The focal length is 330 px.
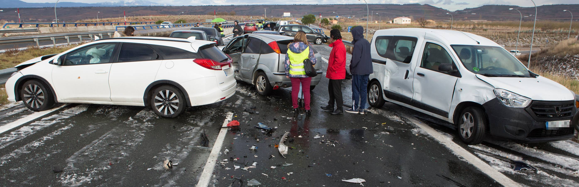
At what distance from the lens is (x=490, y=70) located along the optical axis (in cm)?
533

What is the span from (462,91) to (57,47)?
20573 mm

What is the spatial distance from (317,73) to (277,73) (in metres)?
1.02

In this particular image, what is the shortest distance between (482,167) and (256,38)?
5941 millimetres

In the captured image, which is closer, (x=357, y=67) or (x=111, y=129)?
(x=111, y=129)

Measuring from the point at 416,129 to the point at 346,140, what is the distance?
153cm

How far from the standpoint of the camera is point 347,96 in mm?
8680

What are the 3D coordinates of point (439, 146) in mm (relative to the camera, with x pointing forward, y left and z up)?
(5043, -2275, -802)

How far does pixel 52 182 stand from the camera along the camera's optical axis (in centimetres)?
360

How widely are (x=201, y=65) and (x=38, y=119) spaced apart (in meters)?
3.00

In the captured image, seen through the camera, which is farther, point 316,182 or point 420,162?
point 420,162

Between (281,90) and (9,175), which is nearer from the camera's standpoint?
(9,175)

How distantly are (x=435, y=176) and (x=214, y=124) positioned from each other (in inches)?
145

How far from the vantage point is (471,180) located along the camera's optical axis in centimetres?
388

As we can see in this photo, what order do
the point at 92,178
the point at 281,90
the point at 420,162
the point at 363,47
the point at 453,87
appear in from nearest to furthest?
the point at 92,178
the point at 420,162
the point at 453,87
the point at 363,47
the point at 281,90

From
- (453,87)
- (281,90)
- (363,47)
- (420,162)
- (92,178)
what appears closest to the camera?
(92,178)

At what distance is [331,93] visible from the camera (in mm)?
7000

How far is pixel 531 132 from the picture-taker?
462 centimetres

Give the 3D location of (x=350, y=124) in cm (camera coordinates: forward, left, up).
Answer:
(616, -112, -57)

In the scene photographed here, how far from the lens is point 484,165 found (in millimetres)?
4336

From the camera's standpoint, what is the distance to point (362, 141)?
519cm

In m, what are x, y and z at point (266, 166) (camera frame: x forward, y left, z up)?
(4.18, 0.28, -0.91)

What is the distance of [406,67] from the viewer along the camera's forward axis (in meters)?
6.41
